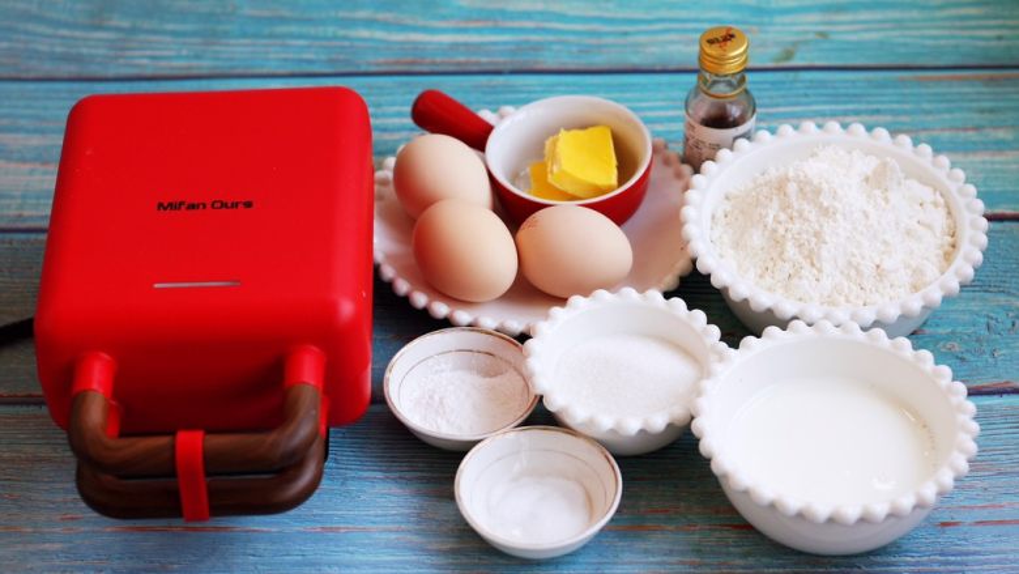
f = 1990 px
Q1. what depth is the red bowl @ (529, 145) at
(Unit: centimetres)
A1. 106.4 centimeters.

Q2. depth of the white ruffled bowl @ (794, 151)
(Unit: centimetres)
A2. 101.3 centimeters.

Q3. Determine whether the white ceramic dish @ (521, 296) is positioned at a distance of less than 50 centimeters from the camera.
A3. No.

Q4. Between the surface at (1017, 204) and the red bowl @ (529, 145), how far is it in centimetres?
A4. 26.0 centimeters.

